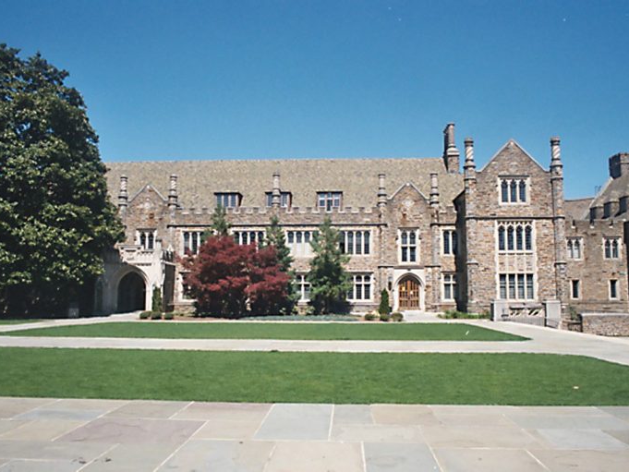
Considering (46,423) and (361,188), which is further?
(361,188)

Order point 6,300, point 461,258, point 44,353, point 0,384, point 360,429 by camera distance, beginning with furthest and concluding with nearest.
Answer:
point 461,258 → point 6,300 → point 44,353 → point 0,384 → point 360,429

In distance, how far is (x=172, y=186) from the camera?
36.8 metres

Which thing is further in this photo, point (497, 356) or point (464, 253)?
point (464, 253)

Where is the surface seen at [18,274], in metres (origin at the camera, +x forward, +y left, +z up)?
(26.07, 15.12, -1.98)

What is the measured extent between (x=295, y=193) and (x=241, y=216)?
486 centimetres

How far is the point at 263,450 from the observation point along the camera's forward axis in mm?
5300

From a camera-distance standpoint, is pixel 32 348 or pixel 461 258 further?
pixel 461 258

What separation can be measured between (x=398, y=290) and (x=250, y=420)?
29.8 m

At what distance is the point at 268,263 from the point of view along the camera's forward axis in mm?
32111

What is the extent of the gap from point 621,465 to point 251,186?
119 feet

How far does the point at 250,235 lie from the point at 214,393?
28.9 m

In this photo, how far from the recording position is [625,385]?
890 centimetres

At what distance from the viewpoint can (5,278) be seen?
25999 millimetres

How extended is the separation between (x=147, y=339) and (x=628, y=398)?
13812 millimetres

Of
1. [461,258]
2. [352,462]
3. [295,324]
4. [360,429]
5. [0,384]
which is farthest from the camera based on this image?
[461,258]

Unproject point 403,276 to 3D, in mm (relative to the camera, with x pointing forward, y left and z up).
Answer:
(35359, -6066, -2782)

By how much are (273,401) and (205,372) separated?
291 centimetres

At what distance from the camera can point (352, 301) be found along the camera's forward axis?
35487mm

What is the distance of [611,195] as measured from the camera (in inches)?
1686

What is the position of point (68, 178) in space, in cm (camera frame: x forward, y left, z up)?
(2779, 1337, 312)

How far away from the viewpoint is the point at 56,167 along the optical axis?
27.0 metres

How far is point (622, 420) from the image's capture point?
258 inches
